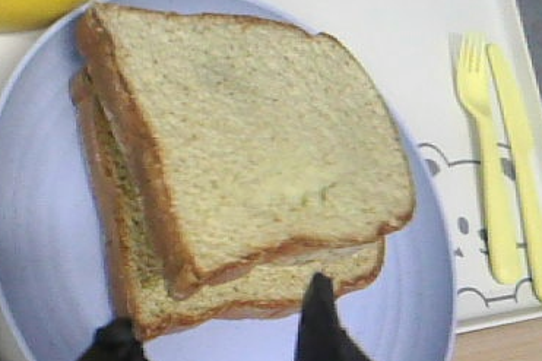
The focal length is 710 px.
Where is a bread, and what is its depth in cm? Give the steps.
Position in the image: (259, 136)
Opposite edges: (215, 15), (293, 258)
Size in the image = sqrt((293 - 215)^2 + (258 - 15)^2) = 255 px
Actual size: about 10.6 cm
Depth = focal length * actual size / size in the image = 710 * 10.6 / 255 = 29.5 cm
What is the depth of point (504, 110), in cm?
46.9
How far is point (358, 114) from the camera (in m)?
0.32
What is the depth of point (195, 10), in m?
0.33
